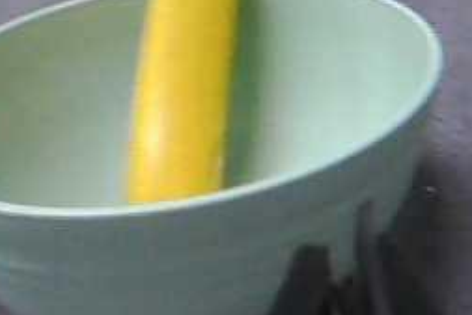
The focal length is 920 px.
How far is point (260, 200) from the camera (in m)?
0.266
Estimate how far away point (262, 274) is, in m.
0.288
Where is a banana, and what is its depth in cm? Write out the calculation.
Pixel: (183, 54)
Edges: (141, 44), (235, 55)
Size in the image = √((235 - 141)² + (55 - 44)²) = 95 px
Actual size ≈ 4.1 cm
Distance from the camera = focal length · actual size / size in the image = 920 · 4.1 / 95 = 39.7 cm
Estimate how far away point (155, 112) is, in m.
0.377
